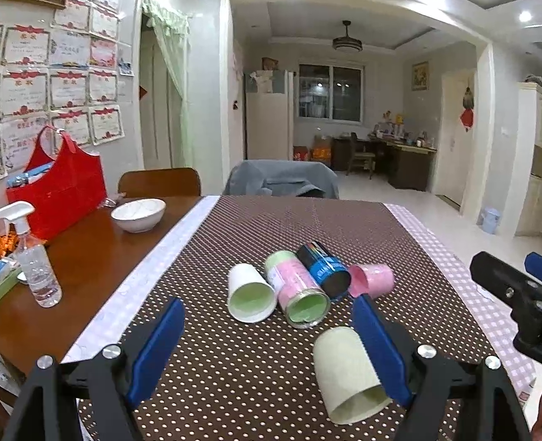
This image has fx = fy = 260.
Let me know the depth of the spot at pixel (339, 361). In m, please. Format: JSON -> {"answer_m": 0.223}
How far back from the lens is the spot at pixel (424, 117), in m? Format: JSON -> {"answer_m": 3.748}
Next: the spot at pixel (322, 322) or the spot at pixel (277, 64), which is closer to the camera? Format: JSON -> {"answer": "spot at pixel (322, 322)"}
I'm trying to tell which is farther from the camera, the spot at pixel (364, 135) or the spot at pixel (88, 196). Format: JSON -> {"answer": "spot at pixel (364, 135)"}
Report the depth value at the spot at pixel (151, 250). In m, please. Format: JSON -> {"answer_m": 0.550}
